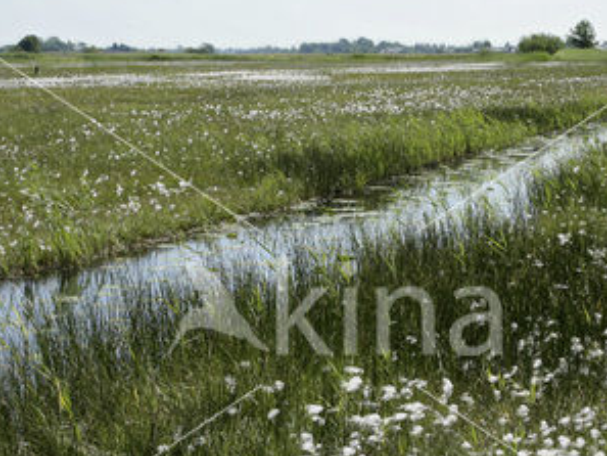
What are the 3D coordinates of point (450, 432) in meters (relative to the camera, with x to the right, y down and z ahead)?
(1.03, 1.43, 5.89)

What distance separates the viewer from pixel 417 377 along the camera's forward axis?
7111mm

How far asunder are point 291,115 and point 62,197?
1356 cm

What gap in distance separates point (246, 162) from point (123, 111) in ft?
39.8

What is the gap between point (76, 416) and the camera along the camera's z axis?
6507 millimetres

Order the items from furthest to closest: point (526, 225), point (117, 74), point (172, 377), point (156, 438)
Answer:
point (117, 74), point (526, 225), point (172, 377), point (156, 438)

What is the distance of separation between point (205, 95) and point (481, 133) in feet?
57.8

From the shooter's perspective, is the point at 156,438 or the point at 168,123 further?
the point at 168,123

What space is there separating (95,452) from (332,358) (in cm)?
213

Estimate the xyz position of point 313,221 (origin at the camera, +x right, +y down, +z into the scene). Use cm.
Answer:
(17, -9, 1388)

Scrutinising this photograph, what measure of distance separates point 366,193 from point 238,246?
5.25m

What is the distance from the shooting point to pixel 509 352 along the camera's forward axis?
759 centimetres

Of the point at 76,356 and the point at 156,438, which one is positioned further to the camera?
the point at 76,356

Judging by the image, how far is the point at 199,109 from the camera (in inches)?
1162

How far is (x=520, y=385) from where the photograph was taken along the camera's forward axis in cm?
657

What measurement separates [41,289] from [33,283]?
37 centimetres

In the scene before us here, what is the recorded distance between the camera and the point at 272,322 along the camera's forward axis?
810 centimetres

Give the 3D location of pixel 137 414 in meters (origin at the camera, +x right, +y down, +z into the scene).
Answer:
(-1.21, 1.36, 6.28)

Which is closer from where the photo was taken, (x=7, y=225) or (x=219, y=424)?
(x=219, y=424)

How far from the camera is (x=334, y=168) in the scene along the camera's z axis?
17.7 meters

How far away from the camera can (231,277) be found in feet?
30.8

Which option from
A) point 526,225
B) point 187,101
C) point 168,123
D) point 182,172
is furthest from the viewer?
point 187,101

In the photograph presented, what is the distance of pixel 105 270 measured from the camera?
1140 cm
